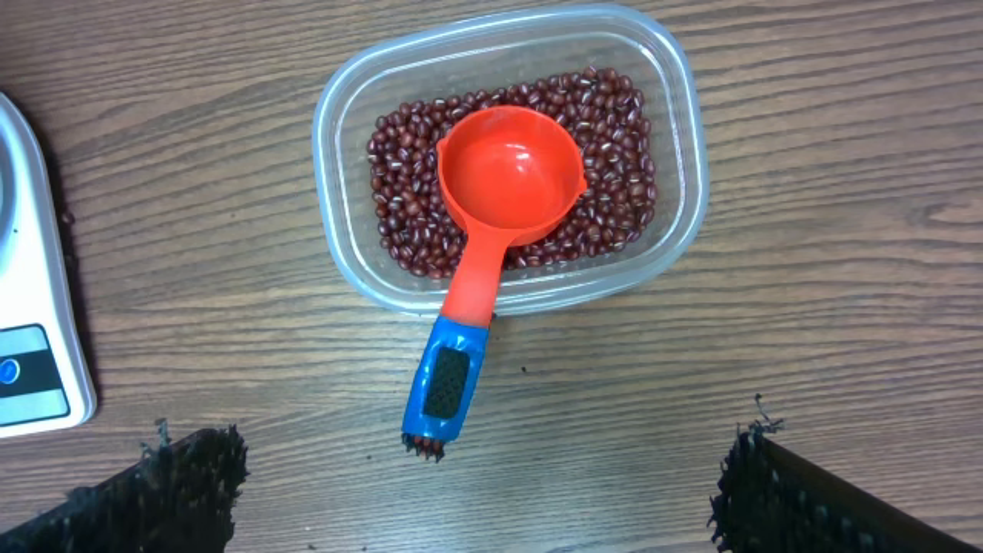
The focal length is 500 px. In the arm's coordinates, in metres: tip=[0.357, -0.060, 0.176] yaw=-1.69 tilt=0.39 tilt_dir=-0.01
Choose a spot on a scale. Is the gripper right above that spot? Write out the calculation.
Scale: at (31, 292)
Where the gripper would land: (504, 324)
Gap right in the image ≈ -0.261 m
Gap up in the image ≈ 0.016 m
Image right, in the arm's axes = (cos(yaw), sin(yaw)) = (cos(-1.69), sin(-1.69)) = (-0.119, -0.993)
Image up, in the arm's axes = (-sin(yaw), cos(yaw)) = (0.993, -0.119)
Move = gap right · image right + gap up · image up = -0.261 · (-0.119, -0.993) + 0.016 · (0.993, -0.119) = (0.047, 0.257) m
Target = tip + move = (0.357, -0.060) + (0.047, 0.257) = (0.404, 0.197) m
Distance to move = √(0.047² + 0.257²) = 0.261 m
Lined up (within 0.02 m)? 0.261 ≥ 0.02, so no
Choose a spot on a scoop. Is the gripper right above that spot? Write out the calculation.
Scoop: at (507, 171)
Where the gripper would land: (504, 324)
Gap right in the image ≈ 0.002 m
Gap up in the image ≈ 0.079 m
Image right, in the arm's axes = (cos(yaw), sin(yaw)) = (cos(-1.69), sin(-1.69)) = (-0.119, -0.993)
Image up, in the arm's axes = (-sin(yaw), cos(yaw)) = (0.993, -0.119)
Move = gap right · image right + gap up · image up = 0.002 · (-0.119, -0.993) + 0.079 · (0.993, -0.119) = (0.078, -0.011) m
Target = tip + move = (0.357, -0.060) + (0.078, -0.011) = (0.435, -0.071) m
Distance to move = √(0.078² + (-0.011)²) = 0.079 m
Lined up (within 0.02 m)? 0.079 ≥ 0.02, so no
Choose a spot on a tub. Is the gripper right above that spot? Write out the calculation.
Tub: at (676, 185)
Where the gripper would land: (504, 324)
Gap right in the image ≈ 0.072 m
Gap up in the image ≈ 0.068 m
Image right, in the arm's axes = (cos(yaw), sin(yaw)) = (cos(-1.69), sin(-1.69)) = (-0.119, -0.993)
Image up, in the arm's axes = (-sin(yaw), cos(yaw)) = (0.993, -0.119)
Move = gap right · image right + gap up · image up = 0.072 · (-0.119, -0.993) + 0.068 · (0.993, -0.119) = (0.059, -0.080) m
Target = tip + move = (0.357, -0.060) + (0.059, -0.080) = (0.416, -0.140) m
Distance to move = √(0.059² + (-0.080)²) = 0.099 m
Lined up (within 0.02 m)? 0.099 ≥ 0.02, so no
